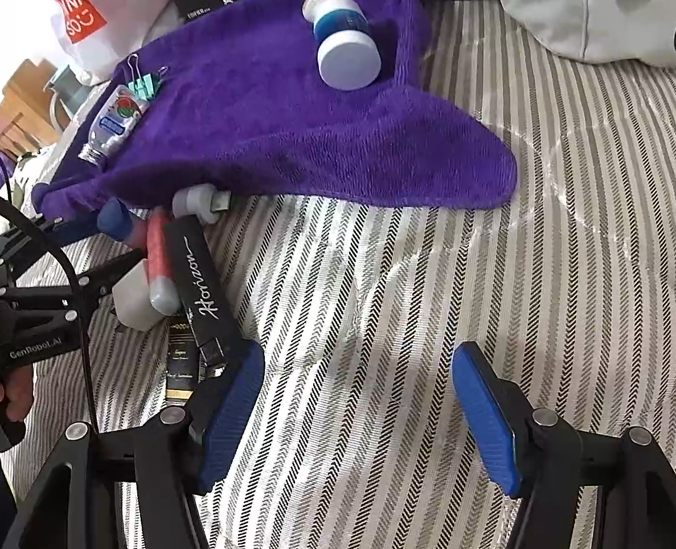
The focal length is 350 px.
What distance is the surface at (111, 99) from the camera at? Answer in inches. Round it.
~10 inches

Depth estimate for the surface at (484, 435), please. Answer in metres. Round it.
~0.08 metres

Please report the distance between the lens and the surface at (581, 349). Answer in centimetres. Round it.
~11 centimetres

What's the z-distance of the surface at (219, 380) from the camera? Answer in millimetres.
~90 millimetres

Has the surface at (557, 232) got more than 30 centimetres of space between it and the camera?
No

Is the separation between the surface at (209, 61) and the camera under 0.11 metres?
No

